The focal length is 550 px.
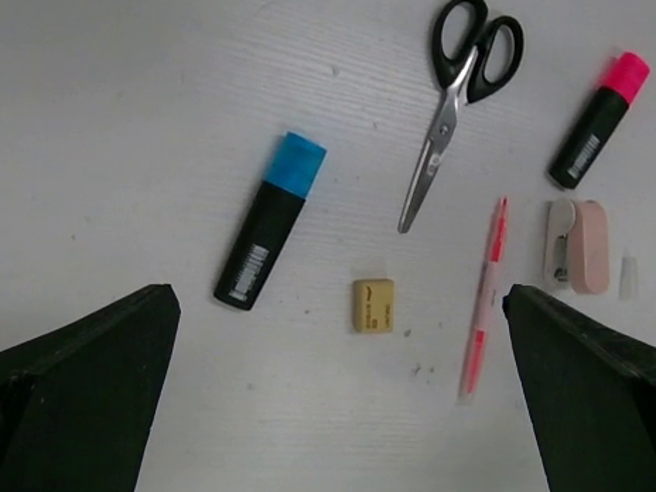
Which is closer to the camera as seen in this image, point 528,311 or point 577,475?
point 577,475

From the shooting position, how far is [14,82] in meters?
0.29

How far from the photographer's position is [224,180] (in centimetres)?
32.1

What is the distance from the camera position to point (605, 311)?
0.41 m

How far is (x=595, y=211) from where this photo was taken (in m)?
0.36

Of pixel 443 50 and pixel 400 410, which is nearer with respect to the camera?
pixel 443 50

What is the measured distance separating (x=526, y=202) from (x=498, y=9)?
132 millimetres

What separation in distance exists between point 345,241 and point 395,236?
0.03 meters

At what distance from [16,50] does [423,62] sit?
227mm

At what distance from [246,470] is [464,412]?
0.15 metres

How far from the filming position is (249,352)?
337 mm

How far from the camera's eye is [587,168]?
1.240 feet

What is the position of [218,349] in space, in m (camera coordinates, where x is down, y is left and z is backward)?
(0.061, 0.064, -0.331)

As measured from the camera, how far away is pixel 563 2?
369 millimetres

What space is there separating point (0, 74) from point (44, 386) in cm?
25.1

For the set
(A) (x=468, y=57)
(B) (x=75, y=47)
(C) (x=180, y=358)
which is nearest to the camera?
(B) (x=75, y=47)

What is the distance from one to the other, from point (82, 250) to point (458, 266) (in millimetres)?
230

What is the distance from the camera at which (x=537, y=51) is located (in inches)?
14.49

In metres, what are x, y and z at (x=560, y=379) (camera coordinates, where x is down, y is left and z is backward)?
(0.027, -0.047, -0.109)

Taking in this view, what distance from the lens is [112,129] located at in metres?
0.30

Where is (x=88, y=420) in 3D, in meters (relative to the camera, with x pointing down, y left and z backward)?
(0.033, 0.045, -0.107)

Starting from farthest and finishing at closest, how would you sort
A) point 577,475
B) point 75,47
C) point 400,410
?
point 400,410 → point 75,47 → point 577,475

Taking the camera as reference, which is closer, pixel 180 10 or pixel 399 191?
pixel 180 10
